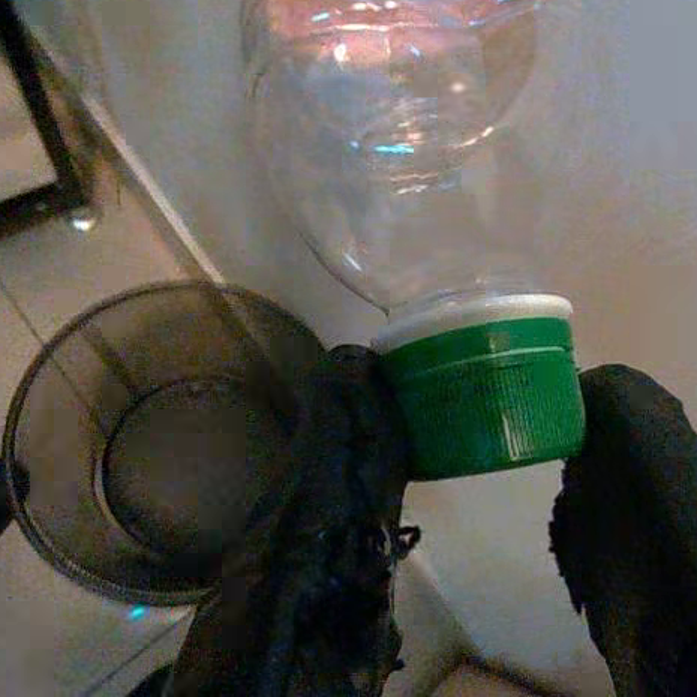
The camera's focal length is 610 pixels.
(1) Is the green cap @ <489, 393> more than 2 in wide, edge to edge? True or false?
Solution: False
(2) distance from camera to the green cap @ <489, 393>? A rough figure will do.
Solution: About 0.08 m
